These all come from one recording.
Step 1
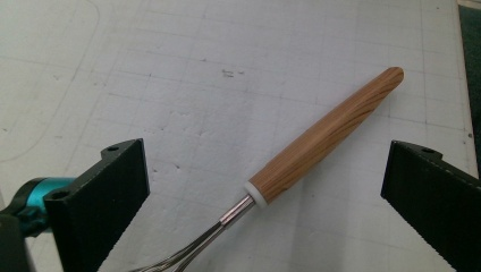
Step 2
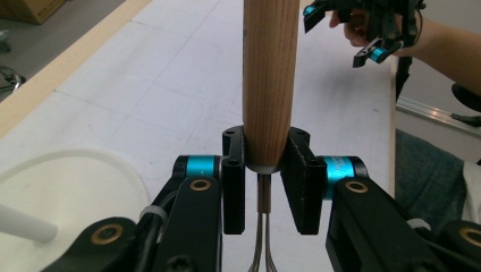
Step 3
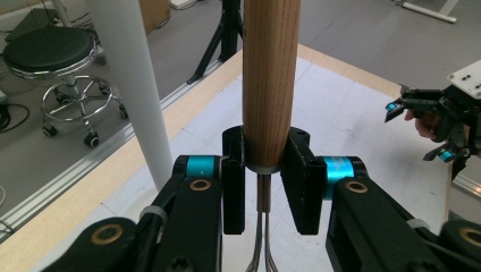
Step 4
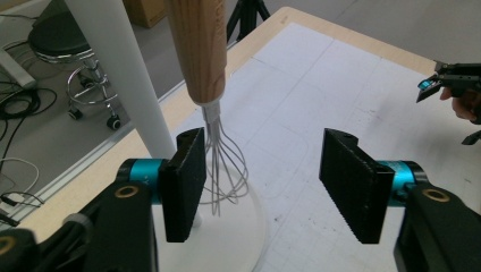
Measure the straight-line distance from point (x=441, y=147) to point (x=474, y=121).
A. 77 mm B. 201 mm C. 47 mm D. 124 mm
A. 77 mm
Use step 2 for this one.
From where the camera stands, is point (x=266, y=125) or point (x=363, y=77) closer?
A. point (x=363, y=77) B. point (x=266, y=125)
B. point (x=266, y=125)
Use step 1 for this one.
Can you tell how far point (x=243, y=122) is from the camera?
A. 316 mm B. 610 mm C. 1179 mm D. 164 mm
D. 164 mm
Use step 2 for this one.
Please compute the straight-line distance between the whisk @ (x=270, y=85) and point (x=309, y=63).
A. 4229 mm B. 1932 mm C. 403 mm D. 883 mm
C. 403 mm
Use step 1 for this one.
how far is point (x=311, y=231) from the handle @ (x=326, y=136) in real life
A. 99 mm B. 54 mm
B. 54 mm
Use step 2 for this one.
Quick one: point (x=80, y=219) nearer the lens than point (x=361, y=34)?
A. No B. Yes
B. Yes
